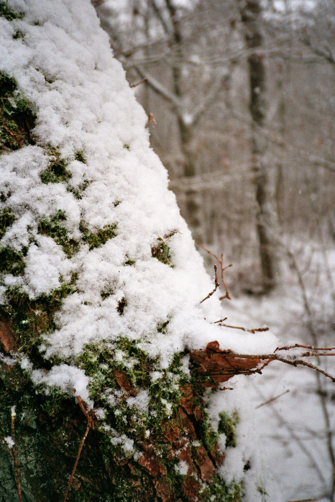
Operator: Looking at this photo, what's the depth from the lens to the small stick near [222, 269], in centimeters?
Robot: 27
